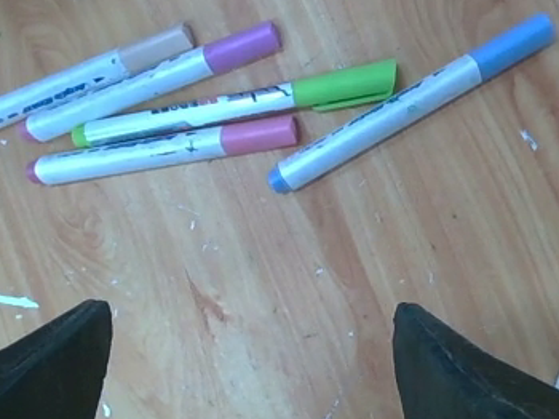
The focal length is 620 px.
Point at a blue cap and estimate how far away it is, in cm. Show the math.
Location: (524, 40)
Edge pixels: (477, 66), (552, 24)
Size in pixels = sqrt((552 - 477)**2 + (66 - 24)**2) = 86 px
True size ~ 3.1 cm
Distance = focal length * true size / size in pixels = 620 * 3.1 / 86 = 22.3 cm
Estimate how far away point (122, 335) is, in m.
0.284
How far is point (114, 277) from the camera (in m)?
0.283
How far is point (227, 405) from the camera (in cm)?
27.6
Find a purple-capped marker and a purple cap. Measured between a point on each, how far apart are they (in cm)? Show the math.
Purple-capped marker: pixel (222, 56), depth ~ 25.5 cm
Purple cap: pixel (254, 42), depth ~ 25.2 cm
Difference in the image plane ~ 1.4 cm
Depth difference = 25.5 - 25.2 = 0.3 cm
Total distance = sqrt(difference in the image plane**2 + depth difference**2) = sqrt(1.4**2 + 0.3**2) = 1.4 cm
